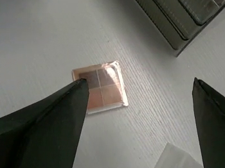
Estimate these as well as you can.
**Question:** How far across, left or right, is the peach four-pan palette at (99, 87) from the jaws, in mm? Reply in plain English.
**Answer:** The TCP must translate sideways to align with the peach four-pan palette at (99, 87), by 67 millimetres to the left.

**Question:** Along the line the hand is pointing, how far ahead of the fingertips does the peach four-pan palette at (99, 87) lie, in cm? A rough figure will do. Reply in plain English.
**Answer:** Along where the gripper points, the separation between its tips and the peach four-pan palette at (99, 87) is 11 centimetres.

